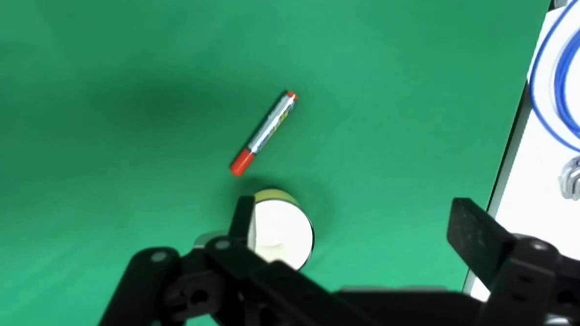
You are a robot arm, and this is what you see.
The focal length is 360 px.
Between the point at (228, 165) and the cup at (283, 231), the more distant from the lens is the point at (228, 165).
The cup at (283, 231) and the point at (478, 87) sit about 13.2 inches from each other.
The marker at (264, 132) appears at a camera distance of 18.2 inches.
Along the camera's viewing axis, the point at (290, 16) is 18.1 inches out.
